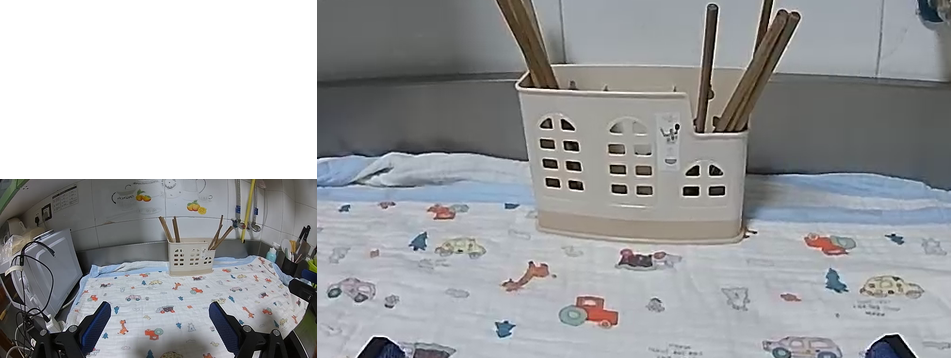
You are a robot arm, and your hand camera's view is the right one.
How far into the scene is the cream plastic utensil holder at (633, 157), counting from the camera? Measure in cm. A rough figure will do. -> 48 cm.
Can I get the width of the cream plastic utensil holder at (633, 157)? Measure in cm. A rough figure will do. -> 19 cm.
